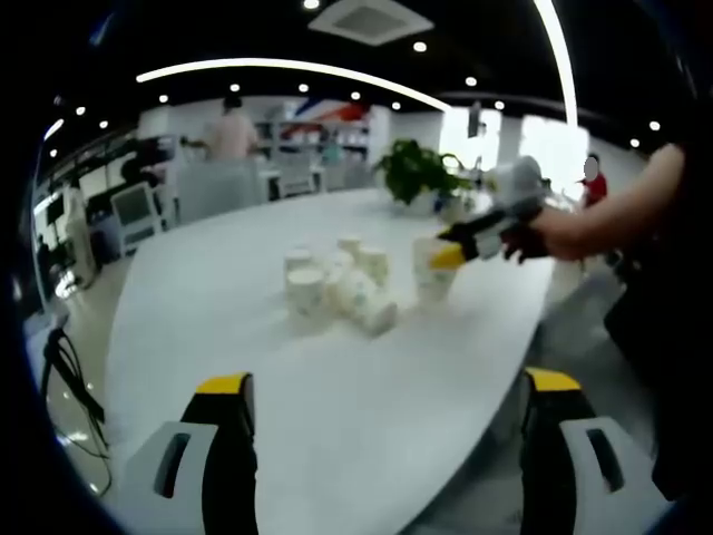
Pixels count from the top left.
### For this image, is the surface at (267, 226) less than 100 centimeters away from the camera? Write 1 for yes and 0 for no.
1

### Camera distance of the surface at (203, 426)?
5.4 centimeters

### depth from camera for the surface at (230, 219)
83.8 centimeters

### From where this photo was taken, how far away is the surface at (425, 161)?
79.9 centimeters

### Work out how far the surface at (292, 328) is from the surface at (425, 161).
74.3 centimeters

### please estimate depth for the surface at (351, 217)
85.7 centimeters

